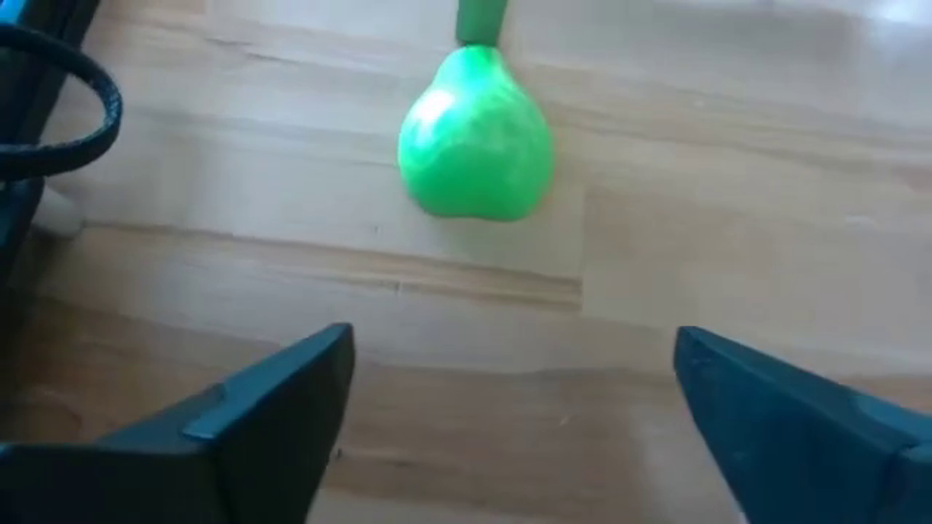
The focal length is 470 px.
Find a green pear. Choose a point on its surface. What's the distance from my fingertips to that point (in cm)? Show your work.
Where the fingertips would meet: pixel (512, 348), depth ≈ 11.0 cm
Green pear: pixel (476, 137), depth ≈ 12.9 cm
Forward = object depth - fingertip depth = 12.9 - 11.0 = 1.9 cm
Right of the fingertips ≈ -0.8 cm
Down from the fingertips ≈ -5.4 cm
Straight-line distance = √(forward² + right² + down²) = √(1.9² + (-0.8)² + (-5.4)²) = 5.8 cm
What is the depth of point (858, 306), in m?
0.149
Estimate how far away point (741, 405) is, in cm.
8.1
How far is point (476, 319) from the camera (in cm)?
13.7
